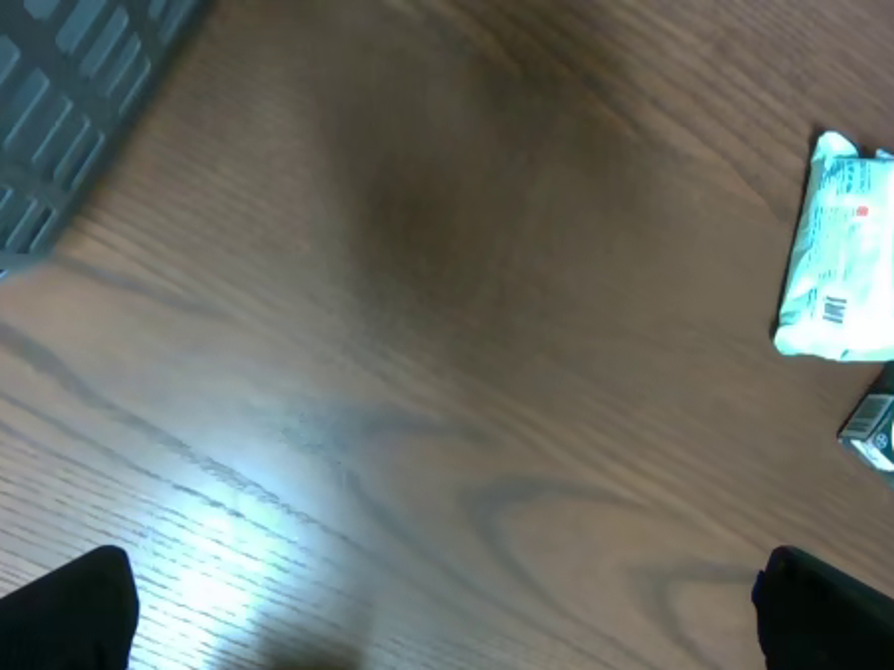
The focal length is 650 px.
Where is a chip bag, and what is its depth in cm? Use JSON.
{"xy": [853, 320], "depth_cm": 34.3}
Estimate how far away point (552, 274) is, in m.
0.35
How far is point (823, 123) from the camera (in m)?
0.37
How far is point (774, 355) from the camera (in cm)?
36.6
